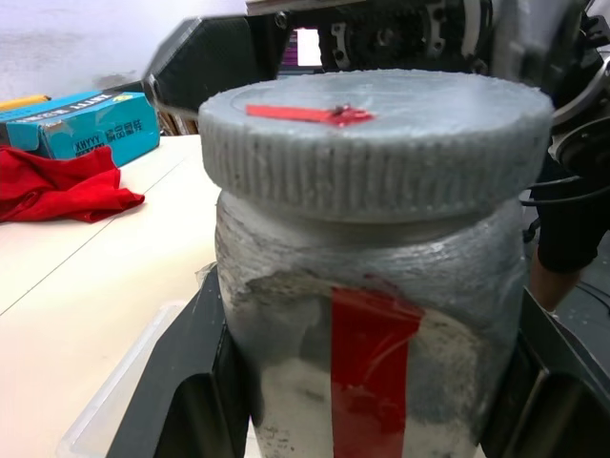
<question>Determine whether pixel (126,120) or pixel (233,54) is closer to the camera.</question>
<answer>pixel (233,54)</answer>
